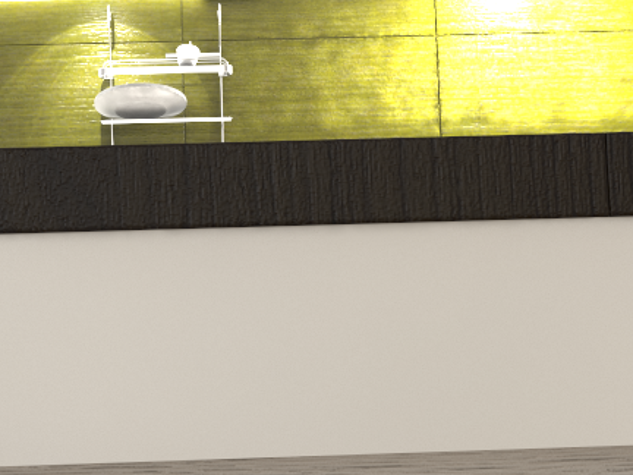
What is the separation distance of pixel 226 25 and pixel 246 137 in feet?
0.76

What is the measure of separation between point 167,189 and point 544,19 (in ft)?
6.62

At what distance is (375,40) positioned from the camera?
2.66 m

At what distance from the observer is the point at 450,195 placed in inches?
32.4

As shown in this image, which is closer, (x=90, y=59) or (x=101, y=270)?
(x=101, y=270)

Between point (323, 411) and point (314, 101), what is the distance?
6.13ft

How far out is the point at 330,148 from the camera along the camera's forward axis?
82 centimetres

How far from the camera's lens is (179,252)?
81 centimetres

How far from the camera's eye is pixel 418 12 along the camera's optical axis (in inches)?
105

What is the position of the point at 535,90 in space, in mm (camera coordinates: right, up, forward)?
(449, 304, 2692)

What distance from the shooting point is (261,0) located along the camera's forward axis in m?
2.64

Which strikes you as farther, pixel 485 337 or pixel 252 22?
pixel 252 22

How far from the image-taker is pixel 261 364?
2.67 feet

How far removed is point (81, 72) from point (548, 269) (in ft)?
6.26

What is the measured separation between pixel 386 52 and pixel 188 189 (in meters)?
1.90

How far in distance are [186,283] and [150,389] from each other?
7 centimetres

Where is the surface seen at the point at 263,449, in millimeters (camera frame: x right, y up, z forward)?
(-34, -130, 814)

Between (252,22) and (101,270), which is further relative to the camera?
(252,22)

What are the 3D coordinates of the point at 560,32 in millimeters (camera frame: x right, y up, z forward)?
(503, 424, 2702)

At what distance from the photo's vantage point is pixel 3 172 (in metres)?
0.79

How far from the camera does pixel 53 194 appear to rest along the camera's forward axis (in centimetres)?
80
